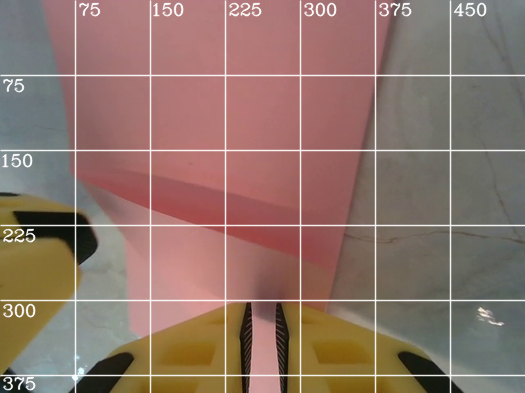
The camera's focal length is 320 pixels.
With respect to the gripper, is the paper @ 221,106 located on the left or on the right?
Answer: Left.
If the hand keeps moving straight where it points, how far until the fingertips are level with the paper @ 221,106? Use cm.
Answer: 3 cm.
